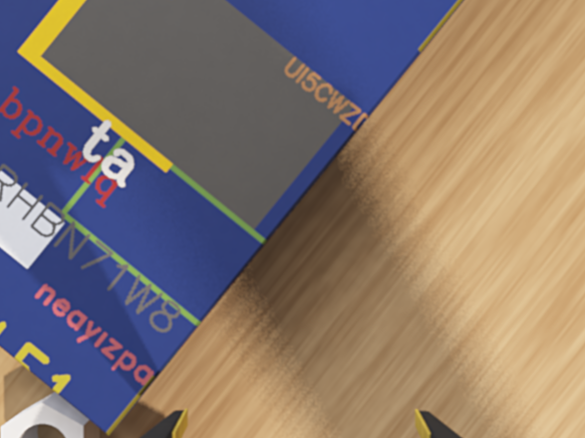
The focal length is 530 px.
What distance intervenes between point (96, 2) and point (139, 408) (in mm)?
129

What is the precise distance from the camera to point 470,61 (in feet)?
0.58

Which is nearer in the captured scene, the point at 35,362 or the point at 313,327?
the point at 35,362

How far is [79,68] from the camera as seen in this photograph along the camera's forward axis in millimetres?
152

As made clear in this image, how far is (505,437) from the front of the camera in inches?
7.01

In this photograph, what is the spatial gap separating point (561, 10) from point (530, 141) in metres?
0.04

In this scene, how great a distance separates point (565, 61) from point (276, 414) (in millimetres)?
153

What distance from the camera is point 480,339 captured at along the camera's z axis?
0.583ft

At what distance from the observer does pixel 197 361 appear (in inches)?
7.05

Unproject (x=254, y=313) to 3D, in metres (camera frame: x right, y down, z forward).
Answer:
(-0.013, 0.032, 0.179)

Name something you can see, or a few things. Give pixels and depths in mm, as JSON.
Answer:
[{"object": "nut", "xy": [54, 415], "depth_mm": 166}]

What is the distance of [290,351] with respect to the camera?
0.18 meters

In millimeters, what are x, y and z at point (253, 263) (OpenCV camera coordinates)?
(-13, 15, 178)

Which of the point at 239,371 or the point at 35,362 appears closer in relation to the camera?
the point at 35,362

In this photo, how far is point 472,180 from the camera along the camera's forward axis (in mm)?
177

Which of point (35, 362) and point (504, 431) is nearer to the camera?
point (35, 362)

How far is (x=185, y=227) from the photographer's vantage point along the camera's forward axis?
0.15 m
